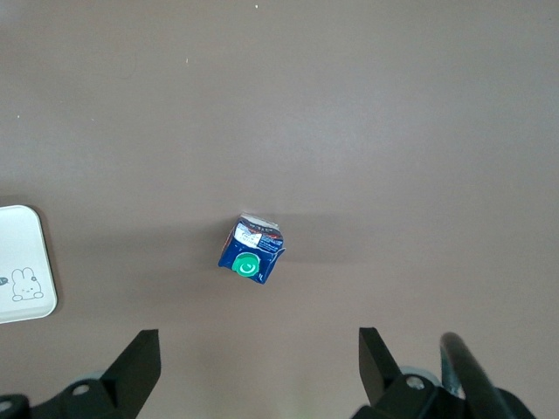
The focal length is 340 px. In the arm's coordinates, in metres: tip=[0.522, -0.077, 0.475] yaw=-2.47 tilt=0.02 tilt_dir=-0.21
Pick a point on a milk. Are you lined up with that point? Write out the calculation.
Milk: at (251, 251)
Where the gripper would land: (277, 217)
Error right in the image ≈ -0.031 m
Error up in the image ≈ -0.020 m
Image right, in the arm's axes = (cos(yaw), sin(yaw)) = (cos(-2.47), sin(-2.47)) = (-0.783, -0.622)
Image up, in the arm's axes = (-sin(yaw), cos(yaw)) = (0.622, -0.783)
Move = error right × image right + error up × image up = -0.031 × (-0.783, -0.622) + (-0.020) × (0.622, -0.783) = (0.012, 0.035) m
New position = tip + move = (0.522, -0.077) + (0.012, 0.035) = (0.534, -0.042) m
Distance to move = √(0.012² + 0.035²) = 0.037 m
Lined up (within 0.02 m)? 0.037 ≥ 0.02, so no
